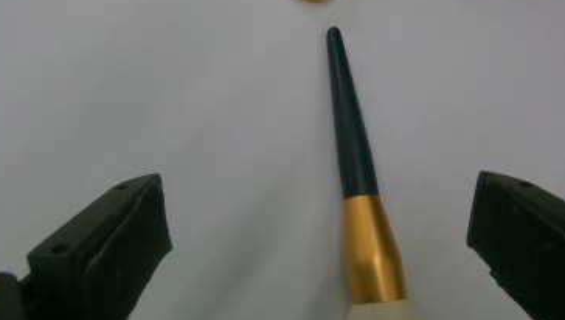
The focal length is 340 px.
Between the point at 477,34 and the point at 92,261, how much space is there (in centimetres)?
22.8

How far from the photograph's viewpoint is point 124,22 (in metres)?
0.20

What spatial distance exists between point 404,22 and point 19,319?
217 millimetres

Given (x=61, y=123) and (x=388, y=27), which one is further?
(x=388, y=27)

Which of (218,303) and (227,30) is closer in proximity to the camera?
(218,303)

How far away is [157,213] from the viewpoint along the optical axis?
8.8 cm

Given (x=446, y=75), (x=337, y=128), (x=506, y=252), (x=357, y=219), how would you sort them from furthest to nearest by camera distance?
(x=446, y=75) > (x=337, y=128) > (x=357, y=219) > (x=506, y=252)

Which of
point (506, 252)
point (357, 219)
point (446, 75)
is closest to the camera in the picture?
point (506, 252)

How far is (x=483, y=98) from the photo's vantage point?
19.1 cm

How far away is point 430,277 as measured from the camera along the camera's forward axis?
163 mm

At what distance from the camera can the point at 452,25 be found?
0.20 meters

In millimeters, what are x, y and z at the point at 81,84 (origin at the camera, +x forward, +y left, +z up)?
(184, 109, 41)

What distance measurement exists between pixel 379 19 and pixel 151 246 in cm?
18.3

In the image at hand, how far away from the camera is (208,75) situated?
0.19 metres

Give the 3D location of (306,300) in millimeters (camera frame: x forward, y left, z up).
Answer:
(158, -11, -67)

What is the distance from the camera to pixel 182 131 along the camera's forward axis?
17.9 cm

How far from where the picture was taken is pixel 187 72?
18.8 centimetres

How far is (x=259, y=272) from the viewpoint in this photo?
0.527ft

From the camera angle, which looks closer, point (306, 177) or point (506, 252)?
point (506, 252)

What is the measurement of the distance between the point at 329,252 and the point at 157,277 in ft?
0.27

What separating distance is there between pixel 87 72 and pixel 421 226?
19.6 cm

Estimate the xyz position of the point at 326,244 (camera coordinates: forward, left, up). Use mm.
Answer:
(166, -22, -42)

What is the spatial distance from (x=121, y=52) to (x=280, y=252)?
0.14 meters
